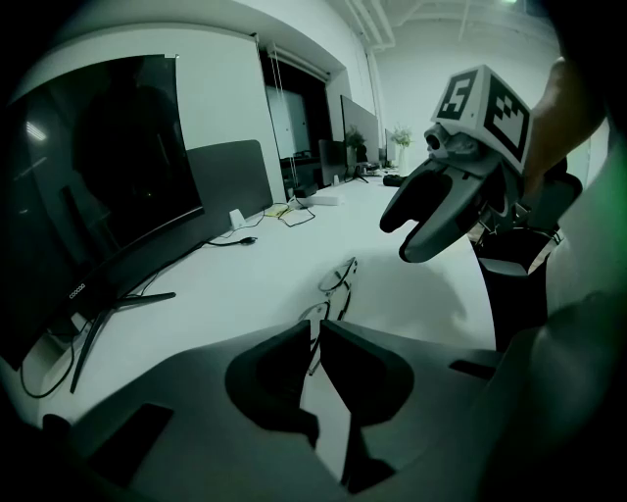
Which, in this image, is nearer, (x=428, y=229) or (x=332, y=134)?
(x=428, y=229)

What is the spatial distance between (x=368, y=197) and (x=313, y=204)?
223mm

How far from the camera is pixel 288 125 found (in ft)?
3.43

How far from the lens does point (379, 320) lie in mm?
155

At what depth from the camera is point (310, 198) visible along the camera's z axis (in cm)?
53.4

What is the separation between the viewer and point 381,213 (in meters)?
0.40

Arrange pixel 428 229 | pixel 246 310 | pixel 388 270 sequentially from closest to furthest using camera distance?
pixel 428 229 → pixel 246 310 → pixel 388 270

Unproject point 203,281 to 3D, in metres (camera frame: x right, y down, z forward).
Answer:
(-0.214, 0.060, 0.244)

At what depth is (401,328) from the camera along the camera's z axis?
141mm

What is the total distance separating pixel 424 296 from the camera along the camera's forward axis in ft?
0.54

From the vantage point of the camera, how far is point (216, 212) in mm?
375

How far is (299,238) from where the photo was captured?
334 millimetres

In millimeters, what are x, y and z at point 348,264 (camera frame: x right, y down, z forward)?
(56, 22, 242)

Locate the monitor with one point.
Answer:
(87,186)

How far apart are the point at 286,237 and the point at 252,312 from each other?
0.20 meters

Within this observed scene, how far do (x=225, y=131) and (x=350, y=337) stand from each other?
0.81 metres

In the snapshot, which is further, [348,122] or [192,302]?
[348,122]

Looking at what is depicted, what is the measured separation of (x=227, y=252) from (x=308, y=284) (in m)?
0.23
